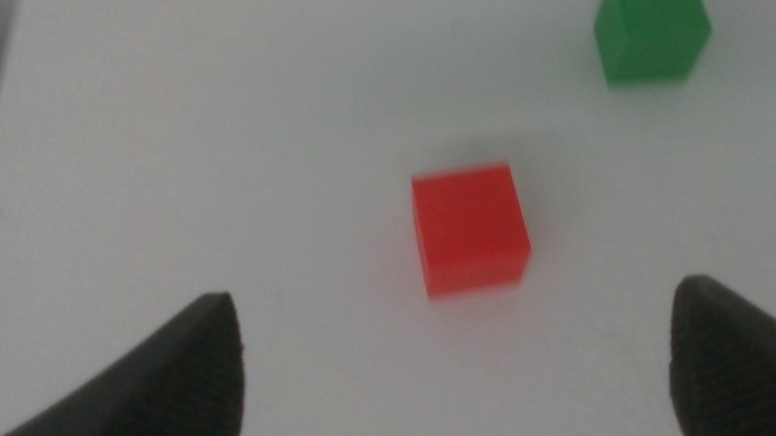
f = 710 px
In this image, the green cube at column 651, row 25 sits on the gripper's right.
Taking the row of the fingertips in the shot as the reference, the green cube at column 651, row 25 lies above it.
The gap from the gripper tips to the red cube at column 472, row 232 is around 8.4 inches.
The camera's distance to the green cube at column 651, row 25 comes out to 16.0 inches.
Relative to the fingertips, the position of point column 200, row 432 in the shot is lower.
